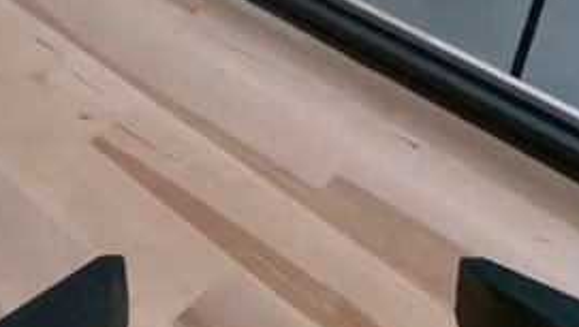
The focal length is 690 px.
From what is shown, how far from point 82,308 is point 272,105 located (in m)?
0.309

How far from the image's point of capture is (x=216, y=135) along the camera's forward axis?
37.6cm

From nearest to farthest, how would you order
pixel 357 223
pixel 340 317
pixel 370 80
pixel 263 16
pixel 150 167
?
pixel 340 317 < pixel 357 223 < pixel 150 167 < pixel 370 80 < pixel 263 16

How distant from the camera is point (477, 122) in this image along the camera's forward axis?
0.377m

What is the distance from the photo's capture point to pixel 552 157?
0.360 meters

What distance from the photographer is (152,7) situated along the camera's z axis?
1.451ft

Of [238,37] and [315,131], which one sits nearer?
[315,131]

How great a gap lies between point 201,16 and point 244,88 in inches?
2.74

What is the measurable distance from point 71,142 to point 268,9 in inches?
5.85

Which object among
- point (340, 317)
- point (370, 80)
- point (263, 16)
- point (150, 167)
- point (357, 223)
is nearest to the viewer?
point (340, 317)

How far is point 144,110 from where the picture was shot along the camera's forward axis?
1.274 feet

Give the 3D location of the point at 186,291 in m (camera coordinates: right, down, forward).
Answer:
(-0.048, 0.059, 0.320)

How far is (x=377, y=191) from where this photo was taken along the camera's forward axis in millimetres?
352

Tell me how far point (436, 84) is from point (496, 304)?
0.302 m

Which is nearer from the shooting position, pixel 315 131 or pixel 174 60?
pixel 315 131

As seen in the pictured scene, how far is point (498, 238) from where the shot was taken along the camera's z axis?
0.334 meters

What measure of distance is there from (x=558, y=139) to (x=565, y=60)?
1452mm

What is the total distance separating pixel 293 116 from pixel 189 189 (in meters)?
0.072

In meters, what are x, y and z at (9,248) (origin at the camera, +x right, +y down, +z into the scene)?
(-0.139, 0.042, 0.335)

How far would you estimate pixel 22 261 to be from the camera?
330mm

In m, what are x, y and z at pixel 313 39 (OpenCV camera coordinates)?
(0.013, -0.074, 0.420)

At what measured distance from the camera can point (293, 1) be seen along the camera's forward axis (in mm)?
424

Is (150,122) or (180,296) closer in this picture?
(180,296)
